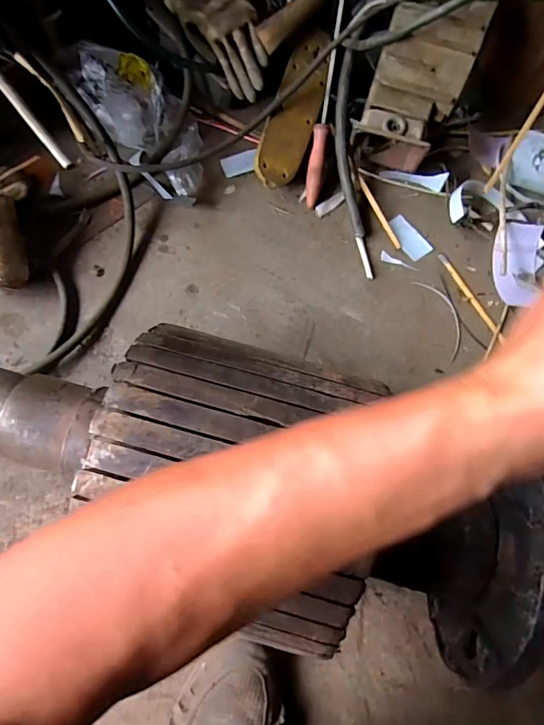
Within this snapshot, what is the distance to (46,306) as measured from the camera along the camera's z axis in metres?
0.588

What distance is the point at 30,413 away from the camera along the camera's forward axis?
39.2 cm

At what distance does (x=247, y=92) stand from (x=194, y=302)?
0.274 metres

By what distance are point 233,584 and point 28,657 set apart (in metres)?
0.076

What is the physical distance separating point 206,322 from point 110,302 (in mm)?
128

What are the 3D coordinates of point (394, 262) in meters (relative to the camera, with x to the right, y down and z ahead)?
(0.168, -0.137, 0.626)

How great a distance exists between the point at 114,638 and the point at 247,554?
5.6cm

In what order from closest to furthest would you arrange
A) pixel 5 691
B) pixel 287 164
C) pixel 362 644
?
pixel 5 691 → pixel 362 644 → pixel 287 164

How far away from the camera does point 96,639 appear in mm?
166

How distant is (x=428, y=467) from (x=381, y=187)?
0.569 metres

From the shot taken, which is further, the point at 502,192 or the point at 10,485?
the point at 502,192

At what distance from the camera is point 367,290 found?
1.989 ft

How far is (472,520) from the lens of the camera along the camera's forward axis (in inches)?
14.76

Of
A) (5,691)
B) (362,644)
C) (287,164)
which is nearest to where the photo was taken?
(5,691)

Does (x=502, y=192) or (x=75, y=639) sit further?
(x=502, y=192)

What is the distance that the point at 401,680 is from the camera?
491 mm

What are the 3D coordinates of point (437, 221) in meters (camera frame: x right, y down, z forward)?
(0.234, -0.200, 0.643)

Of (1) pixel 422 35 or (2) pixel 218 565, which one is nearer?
(2) pixel 218 565

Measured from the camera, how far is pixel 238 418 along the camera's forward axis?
0.323 m

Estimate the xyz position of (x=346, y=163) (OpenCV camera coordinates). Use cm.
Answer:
(10.0, -26.7, 61.0)

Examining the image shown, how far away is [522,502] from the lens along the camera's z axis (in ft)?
1.176

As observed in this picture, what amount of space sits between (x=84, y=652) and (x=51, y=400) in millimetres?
272

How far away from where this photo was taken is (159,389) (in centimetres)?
32.9
